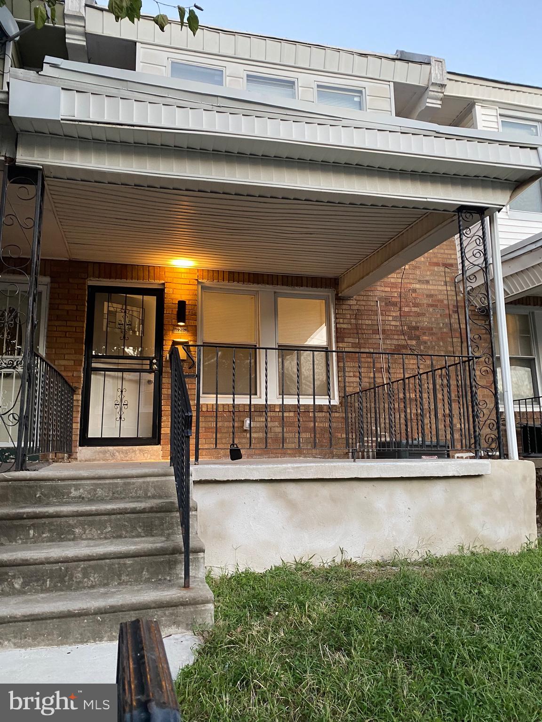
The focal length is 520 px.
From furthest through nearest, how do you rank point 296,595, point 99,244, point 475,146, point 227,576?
point 99,244
point 475,146
point 227,576
point 296,595

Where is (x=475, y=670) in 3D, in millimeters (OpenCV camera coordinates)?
(948, 1436, 2416)

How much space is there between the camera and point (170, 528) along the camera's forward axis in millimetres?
3432

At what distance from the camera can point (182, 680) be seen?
89.7 inches

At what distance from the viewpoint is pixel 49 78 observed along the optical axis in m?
4.02

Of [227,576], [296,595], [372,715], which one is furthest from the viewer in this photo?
[227,576]

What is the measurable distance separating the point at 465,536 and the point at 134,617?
10.2 ft

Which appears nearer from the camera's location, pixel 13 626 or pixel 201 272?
pixel 13 626

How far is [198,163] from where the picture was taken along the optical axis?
172 inches

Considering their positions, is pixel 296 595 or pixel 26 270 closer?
pixel 296 595

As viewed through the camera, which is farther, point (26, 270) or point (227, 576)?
point (26, 270)

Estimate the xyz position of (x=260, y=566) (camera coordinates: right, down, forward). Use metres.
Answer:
(-0.08, 1.64, 4.14)

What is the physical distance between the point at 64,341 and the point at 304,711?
16.9 feet

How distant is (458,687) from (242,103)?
203 inches

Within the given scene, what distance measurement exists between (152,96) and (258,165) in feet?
3.75

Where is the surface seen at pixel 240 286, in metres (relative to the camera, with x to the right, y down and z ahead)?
(-0.41, -1.00, 7.02)

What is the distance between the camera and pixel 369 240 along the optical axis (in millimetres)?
6090

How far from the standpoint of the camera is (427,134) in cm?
489

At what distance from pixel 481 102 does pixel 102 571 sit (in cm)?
872

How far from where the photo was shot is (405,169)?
190 inches

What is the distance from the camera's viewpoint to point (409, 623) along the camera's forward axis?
2885 millimetres

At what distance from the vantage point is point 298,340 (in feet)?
23.6

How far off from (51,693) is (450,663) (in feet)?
5.88
